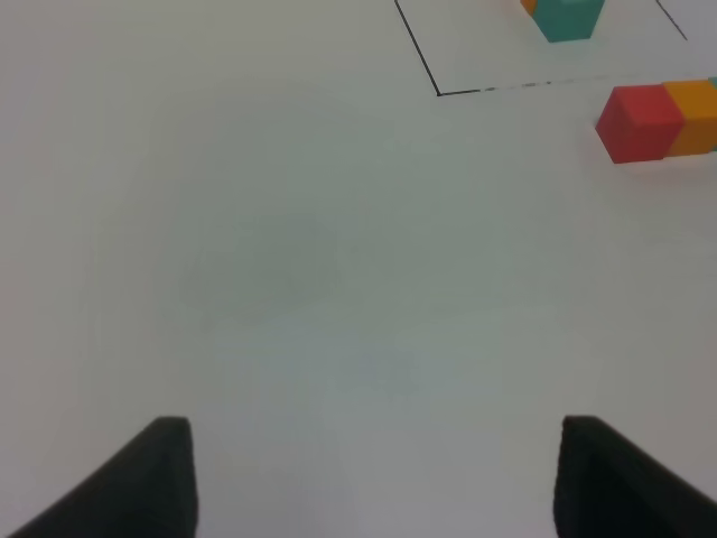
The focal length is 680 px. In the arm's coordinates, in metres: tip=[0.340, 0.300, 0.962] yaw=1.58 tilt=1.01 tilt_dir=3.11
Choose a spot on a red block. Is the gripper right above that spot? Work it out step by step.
Red block: pixel (641, 123)
Going straight down, the gripper lands: below the image
Error right in the image ≈ 0.201 m
Error up in the image ≈ 0.304 m
Image right, in the arm's axes = (cos(yaw), sin(yaw)) = (cos(1.58), sin(1.58)) = (-0.009, 1.000)
Image up, in the arm's axes = (-sin(yaw), cos(yaw)) = (-1.000, -0.009)
Move = error right × image right + error up × image up = 0.201 × (-0.009, 1.000) + 0.304 × (-1.000, -0.009) = (-0.306, 0.198) m
Target = tip + move = (0.340, 0.300) + (-0.306, 0.198) = (0.034, 0.498) m
Distance to move = √((-0.306)² + 0.198²) = 0.364 m
Lined up (within 0.02 m)? 0.364 ≥ 0.02, so no
